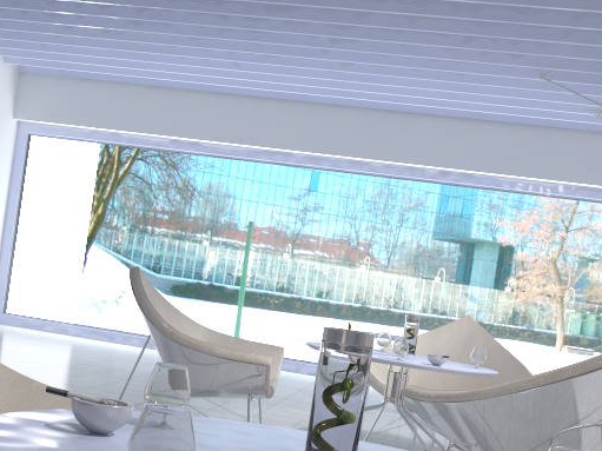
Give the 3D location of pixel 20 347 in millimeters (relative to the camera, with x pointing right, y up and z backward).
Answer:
(-2167, -943, -7888)

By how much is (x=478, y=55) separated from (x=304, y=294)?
14.8 ft

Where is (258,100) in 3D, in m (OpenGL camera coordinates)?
(-0.39, 1.14, -9.68)

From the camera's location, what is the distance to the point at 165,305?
4.94 meters

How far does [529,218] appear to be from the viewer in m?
11.0

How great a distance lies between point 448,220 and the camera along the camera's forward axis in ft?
36.5

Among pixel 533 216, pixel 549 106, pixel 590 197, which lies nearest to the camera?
pixel 549 106

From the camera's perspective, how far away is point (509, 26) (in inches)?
260

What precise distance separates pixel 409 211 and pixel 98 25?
4566mm

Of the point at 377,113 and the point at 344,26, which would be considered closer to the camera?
the point at 344,26

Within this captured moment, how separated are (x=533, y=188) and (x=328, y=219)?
2.56m

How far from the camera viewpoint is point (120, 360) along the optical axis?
8105 mm

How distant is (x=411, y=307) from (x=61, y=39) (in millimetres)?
4717

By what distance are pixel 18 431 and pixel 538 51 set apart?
241 inches

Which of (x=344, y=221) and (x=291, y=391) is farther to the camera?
(x=344, y=221)

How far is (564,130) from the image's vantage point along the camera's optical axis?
930cm

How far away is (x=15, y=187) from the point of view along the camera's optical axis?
10068mm

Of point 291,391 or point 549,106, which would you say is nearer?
point 291,391

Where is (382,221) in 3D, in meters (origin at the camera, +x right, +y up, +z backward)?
(0.85, 0.03, -11.23)

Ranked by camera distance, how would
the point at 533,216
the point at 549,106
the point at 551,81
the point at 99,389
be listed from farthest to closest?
the point at 533,216 > the point at 549,106 > the point at 551,81 > the point at 99,389

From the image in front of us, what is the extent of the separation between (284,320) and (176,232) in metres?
1.55

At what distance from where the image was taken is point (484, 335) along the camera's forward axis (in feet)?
18.8

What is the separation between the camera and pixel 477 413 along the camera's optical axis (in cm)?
354
